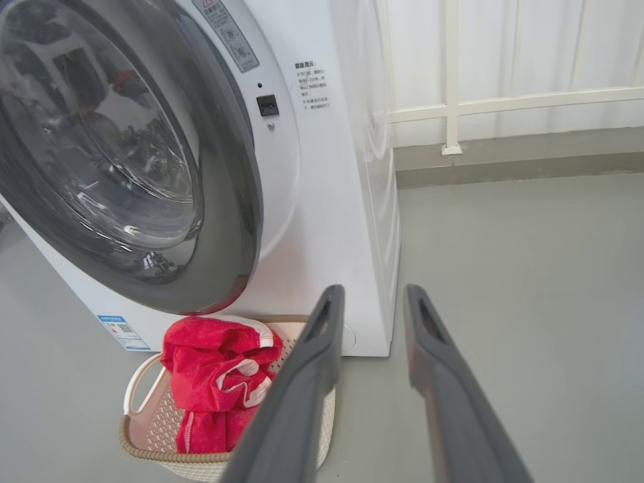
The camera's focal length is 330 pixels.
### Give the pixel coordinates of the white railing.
(539,96)

